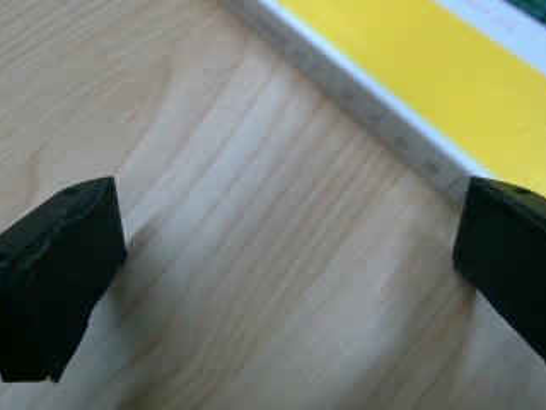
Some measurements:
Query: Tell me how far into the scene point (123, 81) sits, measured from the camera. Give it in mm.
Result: 117 mm.
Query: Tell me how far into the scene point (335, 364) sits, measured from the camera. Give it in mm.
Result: 88 mm.
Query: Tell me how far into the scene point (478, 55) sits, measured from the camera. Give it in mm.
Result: 122 mm.
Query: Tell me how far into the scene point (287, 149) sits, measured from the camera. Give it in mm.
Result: 110 mm.
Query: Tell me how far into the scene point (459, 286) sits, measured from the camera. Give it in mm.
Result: 97 mm.
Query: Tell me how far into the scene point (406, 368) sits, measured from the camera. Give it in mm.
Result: 89 mm.
